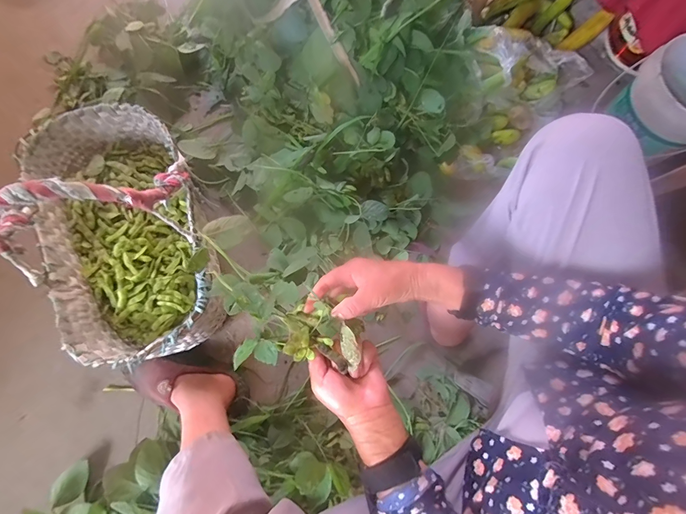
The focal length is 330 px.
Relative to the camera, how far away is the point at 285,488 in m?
0.552

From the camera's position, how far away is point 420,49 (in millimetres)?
678

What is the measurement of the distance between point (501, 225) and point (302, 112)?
0.515 m

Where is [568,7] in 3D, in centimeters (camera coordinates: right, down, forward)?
(64.6, -71.5, 95.9)

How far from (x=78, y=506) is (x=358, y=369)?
65.2cm

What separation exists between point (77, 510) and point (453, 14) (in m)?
1.391

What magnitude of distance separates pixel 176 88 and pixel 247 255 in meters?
0.460

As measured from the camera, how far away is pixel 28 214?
584mm

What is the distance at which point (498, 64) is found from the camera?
77.7cm

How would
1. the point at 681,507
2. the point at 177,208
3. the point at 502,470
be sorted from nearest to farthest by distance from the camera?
the point at 681,507 → the point at 502,470 → the point at 177,208

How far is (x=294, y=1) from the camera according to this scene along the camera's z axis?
2.245 ft

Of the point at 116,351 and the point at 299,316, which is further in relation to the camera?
the point at 116,351

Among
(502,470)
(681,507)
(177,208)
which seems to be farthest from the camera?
(177,208)

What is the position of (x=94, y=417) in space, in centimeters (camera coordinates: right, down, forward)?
(-50.8, 32.8, 68.3)

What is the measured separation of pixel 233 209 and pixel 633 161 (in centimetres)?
70.3

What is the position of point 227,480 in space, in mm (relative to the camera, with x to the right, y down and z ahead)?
(-140, 270, 402)

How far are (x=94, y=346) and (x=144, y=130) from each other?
0.472 m

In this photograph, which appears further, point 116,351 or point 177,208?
point 177,208

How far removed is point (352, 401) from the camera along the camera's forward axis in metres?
0.367

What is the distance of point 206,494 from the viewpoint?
0.379m

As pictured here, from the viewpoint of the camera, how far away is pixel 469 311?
38.8 cm

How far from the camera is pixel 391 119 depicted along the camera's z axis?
74.1 centimetres
